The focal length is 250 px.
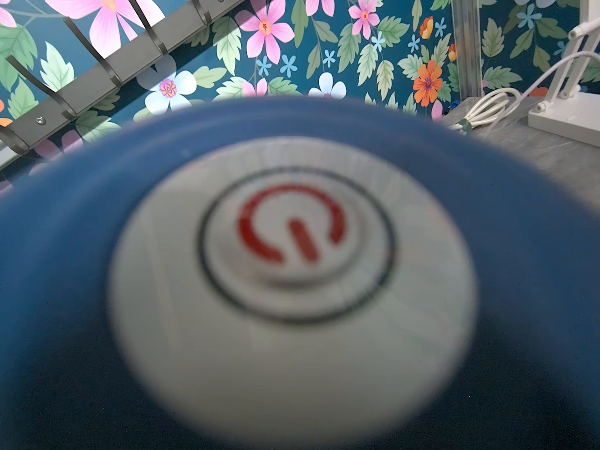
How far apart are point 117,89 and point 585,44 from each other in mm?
669

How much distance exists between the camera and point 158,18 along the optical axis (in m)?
0.34

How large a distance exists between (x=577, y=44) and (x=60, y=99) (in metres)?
0.68

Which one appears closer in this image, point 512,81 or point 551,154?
point 551,154

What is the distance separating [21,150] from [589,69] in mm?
887

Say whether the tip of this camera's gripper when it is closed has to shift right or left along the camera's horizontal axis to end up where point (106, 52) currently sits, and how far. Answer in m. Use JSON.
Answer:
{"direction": "left", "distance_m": 0.258}

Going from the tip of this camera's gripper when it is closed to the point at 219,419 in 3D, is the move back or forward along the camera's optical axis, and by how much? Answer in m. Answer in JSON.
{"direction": "back", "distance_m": 0.035}

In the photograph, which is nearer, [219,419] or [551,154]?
[219,419]

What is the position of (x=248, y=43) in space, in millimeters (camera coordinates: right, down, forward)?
(-86, -278, 411)

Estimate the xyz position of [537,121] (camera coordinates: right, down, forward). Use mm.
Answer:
(399, -163, 440)

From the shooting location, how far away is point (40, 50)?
308 mm

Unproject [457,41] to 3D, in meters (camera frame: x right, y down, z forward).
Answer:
(0.350, -0.383, 0.577)

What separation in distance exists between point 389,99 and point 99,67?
51.9 cm

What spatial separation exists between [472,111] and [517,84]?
0.573 feet

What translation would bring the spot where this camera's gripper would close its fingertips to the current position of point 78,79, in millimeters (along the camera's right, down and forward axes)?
(-283, -229, 221)

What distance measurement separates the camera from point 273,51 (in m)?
0.43

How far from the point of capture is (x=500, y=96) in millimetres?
490

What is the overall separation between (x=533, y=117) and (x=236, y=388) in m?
0.60

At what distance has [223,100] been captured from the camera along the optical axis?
1.016ft

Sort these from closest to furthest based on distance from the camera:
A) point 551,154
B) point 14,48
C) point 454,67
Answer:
point 14,48, point 551,154, point 454,67

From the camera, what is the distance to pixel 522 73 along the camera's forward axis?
0.55m

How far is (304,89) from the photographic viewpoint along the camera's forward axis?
47.5cm

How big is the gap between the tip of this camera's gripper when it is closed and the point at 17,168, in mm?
483

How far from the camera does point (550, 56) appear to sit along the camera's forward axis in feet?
1.67

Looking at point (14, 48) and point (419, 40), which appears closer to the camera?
point (14, 48)

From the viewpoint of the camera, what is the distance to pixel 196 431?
6.3cm

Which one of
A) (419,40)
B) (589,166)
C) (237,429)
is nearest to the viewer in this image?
(237,429)
